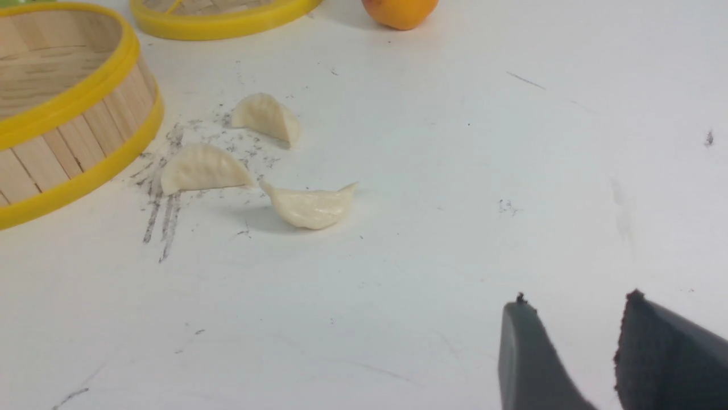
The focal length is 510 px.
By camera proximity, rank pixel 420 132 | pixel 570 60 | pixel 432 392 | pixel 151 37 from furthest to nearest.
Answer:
pixel 151 37
pixel 570 60
pixel 420 132
pixel 432 392

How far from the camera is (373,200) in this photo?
0.336 m

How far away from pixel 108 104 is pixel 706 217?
0.388 meters

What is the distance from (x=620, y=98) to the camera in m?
0.395

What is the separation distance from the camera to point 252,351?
260mm

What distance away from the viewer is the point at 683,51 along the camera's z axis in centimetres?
43.7

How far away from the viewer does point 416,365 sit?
0.811 ft

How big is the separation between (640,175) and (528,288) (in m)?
0.122

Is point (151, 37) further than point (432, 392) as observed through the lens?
Yes

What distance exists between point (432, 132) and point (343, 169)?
7.5 cm

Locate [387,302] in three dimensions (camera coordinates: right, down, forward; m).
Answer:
(0.006, 0.047, 0.276)

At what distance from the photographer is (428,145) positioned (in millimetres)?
372

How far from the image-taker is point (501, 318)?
0.860ft

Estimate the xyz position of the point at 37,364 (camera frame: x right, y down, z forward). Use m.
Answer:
(-0.173, 0.077, 0.265)

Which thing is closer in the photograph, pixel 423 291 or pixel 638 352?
pixel 638 352

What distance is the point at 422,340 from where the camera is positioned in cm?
25.7

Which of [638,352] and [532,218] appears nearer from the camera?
[638,352]

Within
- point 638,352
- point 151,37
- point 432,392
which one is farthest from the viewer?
point 151,37

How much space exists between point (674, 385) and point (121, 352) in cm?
25.8

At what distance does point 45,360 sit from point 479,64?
38.1 centimetres

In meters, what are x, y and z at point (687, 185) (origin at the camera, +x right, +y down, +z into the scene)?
(0.193, -0.018, 0.320)

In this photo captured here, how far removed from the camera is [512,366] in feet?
0.294

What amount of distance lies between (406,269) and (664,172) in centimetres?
18.0
